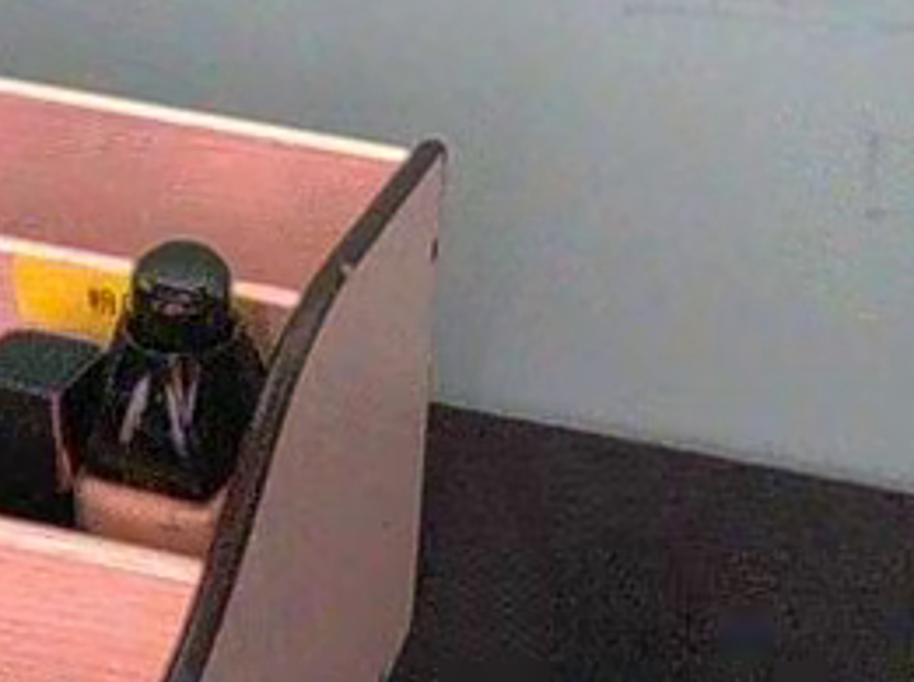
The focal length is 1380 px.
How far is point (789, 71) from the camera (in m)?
0.399
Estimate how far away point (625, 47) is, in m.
0.404
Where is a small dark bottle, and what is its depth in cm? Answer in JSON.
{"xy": [180, 389], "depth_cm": 23.4}
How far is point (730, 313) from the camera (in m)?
0.446
